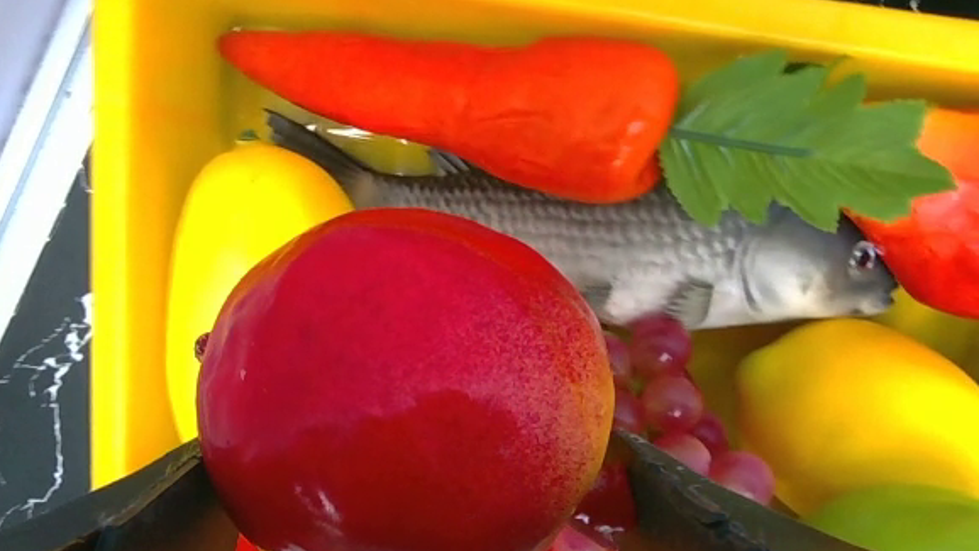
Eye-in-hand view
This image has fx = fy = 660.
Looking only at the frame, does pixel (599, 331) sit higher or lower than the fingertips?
higher
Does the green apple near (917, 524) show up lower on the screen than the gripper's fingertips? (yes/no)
yes
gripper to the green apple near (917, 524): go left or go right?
right
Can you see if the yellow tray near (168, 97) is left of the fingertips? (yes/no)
yes
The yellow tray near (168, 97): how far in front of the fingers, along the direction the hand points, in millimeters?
approx. 95 millimeters
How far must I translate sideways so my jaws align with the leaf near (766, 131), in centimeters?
right 8.0 centimeters
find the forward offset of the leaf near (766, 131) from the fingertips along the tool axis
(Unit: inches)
approx. 2.4 inches
